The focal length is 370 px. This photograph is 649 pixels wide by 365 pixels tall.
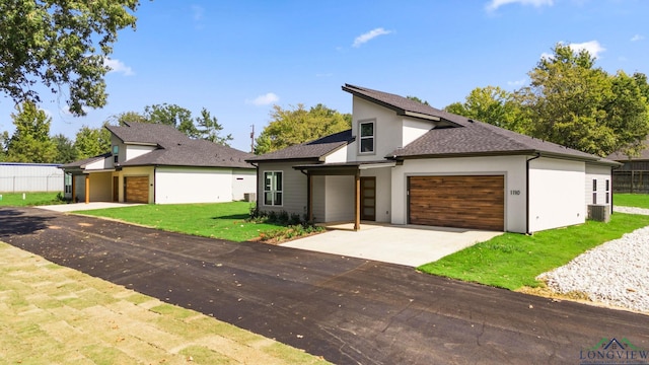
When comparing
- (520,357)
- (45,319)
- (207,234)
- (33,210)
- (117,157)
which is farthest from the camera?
(117,157)

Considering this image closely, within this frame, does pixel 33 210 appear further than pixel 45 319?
Yes

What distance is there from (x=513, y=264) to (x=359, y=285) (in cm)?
451

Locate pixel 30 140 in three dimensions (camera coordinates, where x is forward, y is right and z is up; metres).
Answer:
(55.97, -44.12, 6.32)

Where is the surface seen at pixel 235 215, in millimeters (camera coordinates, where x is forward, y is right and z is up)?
(21719, -5175, -1922)

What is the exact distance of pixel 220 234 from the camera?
574 inches

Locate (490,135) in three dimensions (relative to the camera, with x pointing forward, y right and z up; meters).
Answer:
(15.97, 7.11, 2.02)

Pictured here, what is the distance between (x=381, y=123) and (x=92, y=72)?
12.8 m

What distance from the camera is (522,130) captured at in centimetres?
3856

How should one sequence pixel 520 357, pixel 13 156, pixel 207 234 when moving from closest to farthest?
pixel 520 357 → pixel 207 234 → pixel 13 156

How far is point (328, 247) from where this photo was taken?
12.2 m

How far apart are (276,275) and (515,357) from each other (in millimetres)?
5492

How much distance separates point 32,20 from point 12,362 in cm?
1195

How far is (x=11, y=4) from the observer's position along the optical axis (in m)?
12.1

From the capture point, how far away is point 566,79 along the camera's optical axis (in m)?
27.9

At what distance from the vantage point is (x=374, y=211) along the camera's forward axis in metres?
18.0

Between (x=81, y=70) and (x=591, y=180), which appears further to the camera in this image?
(x=591, y=180)

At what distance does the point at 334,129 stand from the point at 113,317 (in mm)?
43326

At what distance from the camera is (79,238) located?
14.1m

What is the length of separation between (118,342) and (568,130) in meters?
31.9

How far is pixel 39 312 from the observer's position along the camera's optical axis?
6.16 m

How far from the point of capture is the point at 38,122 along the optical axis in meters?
57.3

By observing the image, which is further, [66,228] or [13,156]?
[13,156]
